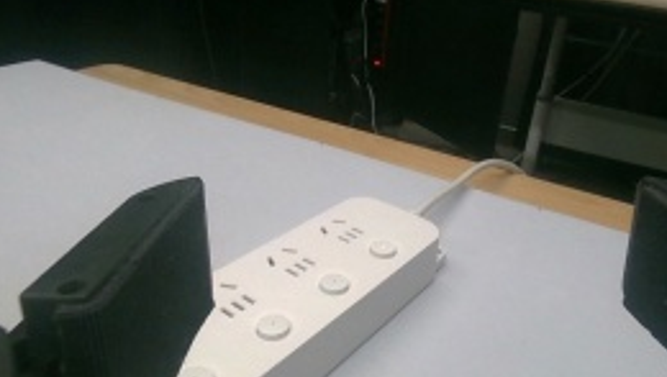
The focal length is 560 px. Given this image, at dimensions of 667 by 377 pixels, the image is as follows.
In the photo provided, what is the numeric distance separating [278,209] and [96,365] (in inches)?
13.12

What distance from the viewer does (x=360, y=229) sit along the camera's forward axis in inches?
12.77

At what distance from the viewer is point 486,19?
1.92 metres

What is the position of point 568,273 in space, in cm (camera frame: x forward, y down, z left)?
(35.5, 5.5, -15.2)

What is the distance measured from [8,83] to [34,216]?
0.30 meters

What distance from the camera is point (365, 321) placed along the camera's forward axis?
0.923ft

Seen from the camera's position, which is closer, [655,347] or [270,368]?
[270,368]

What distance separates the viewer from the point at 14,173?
0.42 meters

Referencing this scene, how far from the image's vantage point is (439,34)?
6.710 ft

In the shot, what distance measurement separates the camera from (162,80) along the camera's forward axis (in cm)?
70.8

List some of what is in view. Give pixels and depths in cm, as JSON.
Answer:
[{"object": "power strip", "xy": [296, 309], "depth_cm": 26.0}]

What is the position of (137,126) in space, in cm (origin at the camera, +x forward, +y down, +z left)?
(51.6, -5.7, 17.9)

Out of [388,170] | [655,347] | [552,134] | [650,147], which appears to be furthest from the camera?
[552,134]

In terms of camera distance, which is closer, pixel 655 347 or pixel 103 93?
pixel 655 347

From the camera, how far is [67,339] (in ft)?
0.21

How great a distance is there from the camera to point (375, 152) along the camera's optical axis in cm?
54.4

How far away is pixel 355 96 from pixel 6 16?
1235mm

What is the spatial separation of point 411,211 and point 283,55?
4.774 ft
